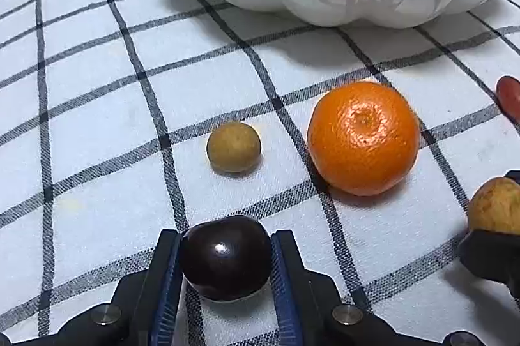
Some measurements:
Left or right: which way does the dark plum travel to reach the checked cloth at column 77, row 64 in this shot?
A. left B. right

A

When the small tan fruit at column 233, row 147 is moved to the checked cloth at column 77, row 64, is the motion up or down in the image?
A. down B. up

B

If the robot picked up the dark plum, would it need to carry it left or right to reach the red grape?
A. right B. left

A

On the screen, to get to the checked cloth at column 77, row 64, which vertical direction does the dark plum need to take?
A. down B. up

B

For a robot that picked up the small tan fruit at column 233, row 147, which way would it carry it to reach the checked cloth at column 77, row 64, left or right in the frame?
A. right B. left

B

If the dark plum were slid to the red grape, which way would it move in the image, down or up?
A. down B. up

B

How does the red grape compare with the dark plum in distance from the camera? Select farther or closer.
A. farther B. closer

A

